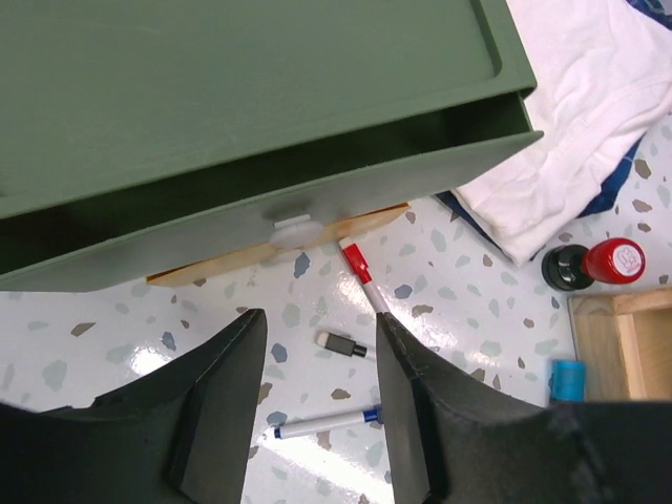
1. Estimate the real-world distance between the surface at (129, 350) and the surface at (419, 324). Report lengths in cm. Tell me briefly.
Close to 23.3 centimetres.
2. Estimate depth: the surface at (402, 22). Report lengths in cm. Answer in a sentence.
It's 13.6 centimetres away.
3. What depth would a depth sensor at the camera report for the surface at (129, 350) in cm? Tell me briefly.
31.5 centimetres or so.
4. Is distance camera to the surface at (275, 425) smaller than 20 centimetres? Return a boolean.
false
